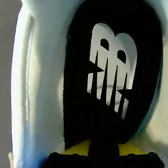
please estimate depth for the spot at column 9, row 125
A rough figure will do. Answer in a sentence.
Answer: The depth is 0.16 meters.
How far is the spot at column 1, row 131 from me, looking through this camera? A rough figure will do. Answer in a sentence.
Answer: It's 0.16 meters away.
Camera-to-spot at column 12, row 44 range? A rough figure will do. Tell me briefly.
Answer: About 0.15 meters from the camera.
